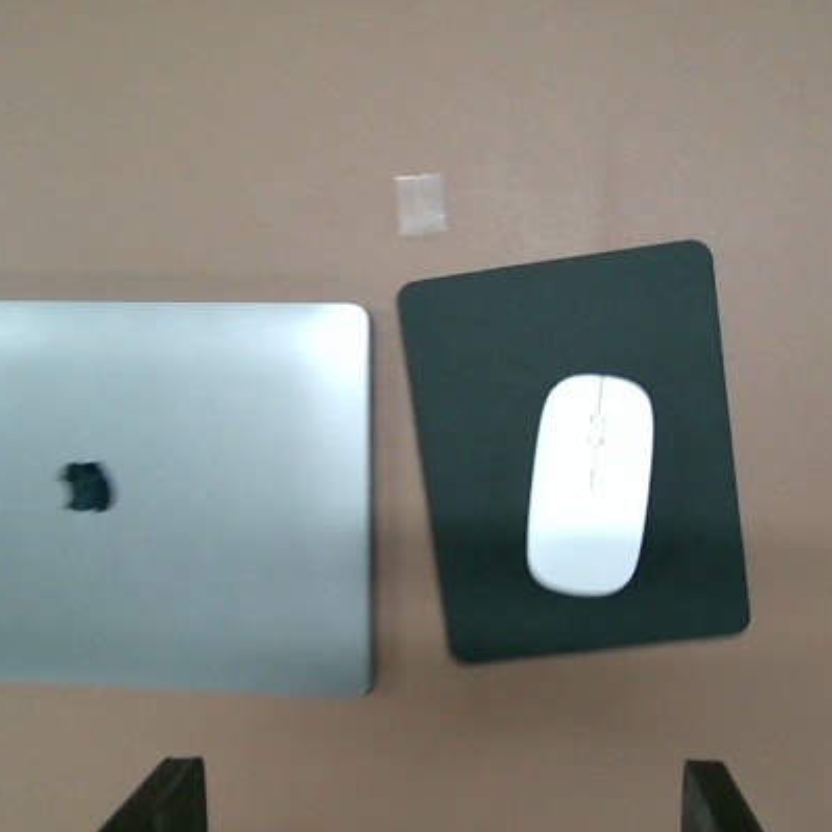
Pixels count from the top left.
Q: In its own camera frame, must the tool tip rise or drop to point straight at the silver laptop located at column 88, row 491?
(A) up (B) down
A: (A) up
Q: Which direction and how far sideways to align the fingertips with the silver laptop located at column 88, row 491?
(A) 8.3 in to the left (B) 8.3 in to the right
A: (A) 8.3 in to the left
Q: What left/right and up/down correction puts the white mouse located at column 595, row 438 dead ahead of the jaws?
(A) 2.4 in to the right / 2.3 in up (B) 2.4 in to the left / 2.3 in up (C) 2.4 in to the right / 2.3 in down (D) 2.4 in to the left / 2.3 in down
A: (A) 2.4 in to the right / 2.3 in up
